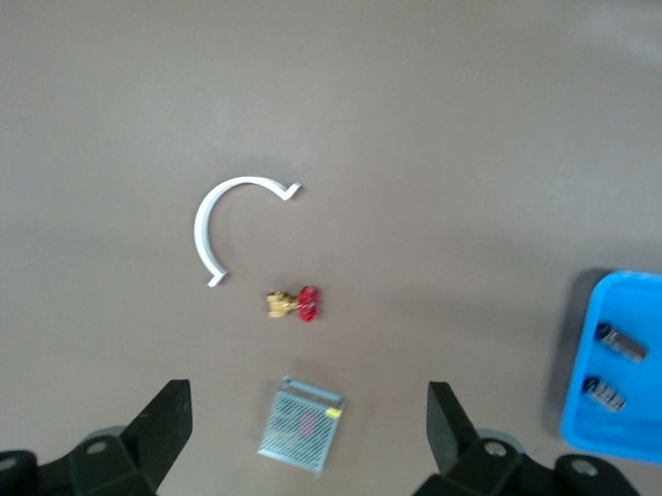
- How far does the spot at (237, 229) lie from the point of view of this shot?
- About 604 mm.
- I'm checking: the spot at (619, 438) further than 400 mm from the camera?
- Yes.
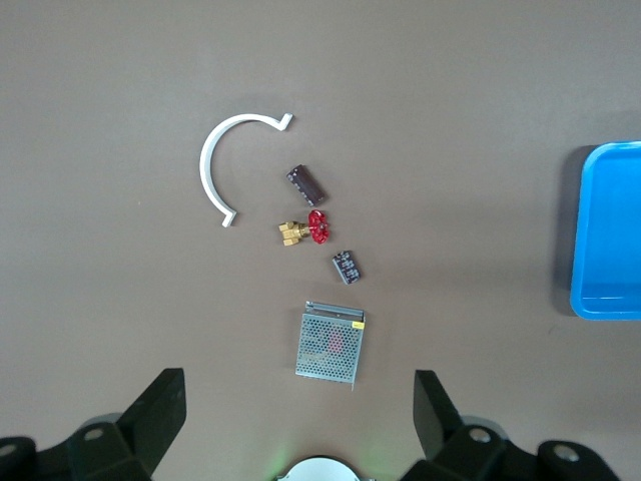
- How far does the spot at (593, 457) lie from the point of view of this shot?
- About 95 mm.
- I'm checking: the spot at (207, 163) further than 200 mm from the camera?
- Yes.
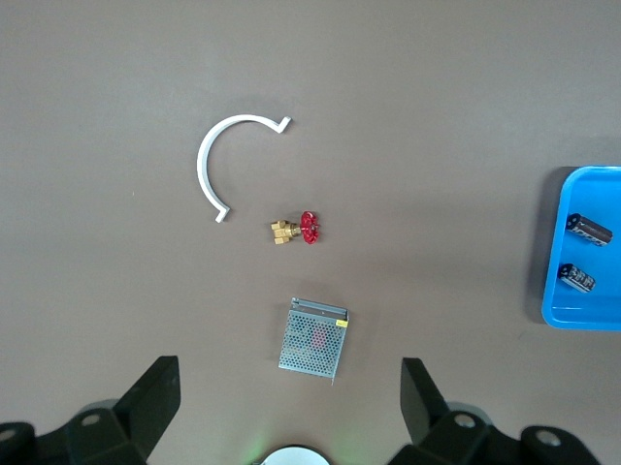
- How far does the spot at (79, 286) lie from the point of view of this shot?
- About 669 mm.
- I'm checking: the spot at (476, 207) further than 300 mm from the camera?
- Yes.
